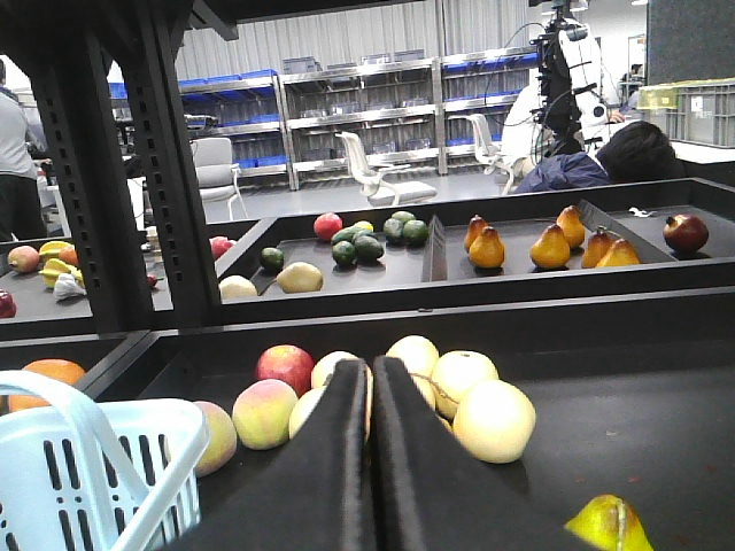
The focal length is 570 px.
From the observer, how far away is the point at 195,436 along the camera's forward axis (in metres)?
0.410

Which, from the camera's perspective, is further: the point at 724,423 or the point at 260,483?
the point at 724,423

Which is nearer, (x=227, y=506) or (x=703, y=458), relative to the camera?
(x=227, y=506)

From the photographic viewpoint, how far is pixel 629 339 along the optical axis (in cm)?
79.8

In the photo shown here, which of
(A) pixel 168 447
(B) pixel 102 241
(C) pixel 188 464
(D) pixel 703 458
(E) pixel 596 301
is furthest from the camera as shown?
(B) pixel 102 241

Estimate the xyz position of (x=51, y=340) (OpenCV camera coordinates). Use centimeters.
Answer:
(-48.6, 12.5, 88.5)

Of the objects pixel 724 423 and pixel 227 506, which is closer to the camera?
pixel 227 506

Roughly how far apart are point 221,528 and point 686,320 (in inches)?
33.66

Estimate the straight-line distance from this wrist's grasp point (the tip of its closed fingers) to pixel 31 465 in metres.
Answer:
0.464

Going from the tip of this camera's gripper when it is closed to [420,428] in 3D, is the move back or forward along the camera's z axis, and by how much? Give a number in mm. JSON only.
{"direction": "back", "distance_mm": 33}

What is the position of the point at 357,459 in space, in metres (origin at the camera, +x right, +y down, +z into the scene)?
(-0.001, 0.028, 0.080)

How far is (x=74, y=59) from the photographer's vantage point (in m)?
0.816

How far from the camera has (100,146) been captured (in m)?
0.851

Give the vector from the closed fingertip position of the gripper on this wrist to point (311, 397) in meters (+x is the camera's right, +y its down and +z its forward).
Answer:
(-0.057, 0.117, 0.482)

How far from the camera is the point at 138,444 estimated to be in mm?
465

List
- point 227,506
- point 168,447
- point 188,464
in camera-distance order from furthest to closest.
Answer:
1. point 168,447
2. point 188,464
3. point 227,506

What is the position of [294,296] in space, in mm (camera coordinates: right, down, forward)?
(-118, 62, 938)

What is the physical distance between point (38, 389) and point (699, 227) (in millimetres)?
1160

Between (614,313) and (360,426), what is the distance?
78.2 cm

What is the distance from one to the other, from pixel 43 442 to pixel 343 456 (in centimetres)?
48.7

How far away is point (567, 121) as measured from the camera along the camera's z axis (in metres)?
2.355

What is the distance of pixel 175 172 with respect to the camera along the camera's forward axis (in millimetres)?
818

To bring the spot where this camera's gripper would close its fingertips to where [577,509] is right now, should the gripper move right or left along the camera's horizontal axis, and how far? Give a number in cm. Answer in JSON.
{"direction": "right", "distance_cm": 18.8}

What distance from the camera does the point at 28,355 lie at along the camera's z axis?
0.878 meters

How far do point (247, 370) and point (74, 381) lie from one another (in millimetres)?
228

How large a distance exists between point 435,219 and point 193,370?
83.8 cm

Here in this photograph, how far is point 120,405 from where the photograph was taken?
465 mm
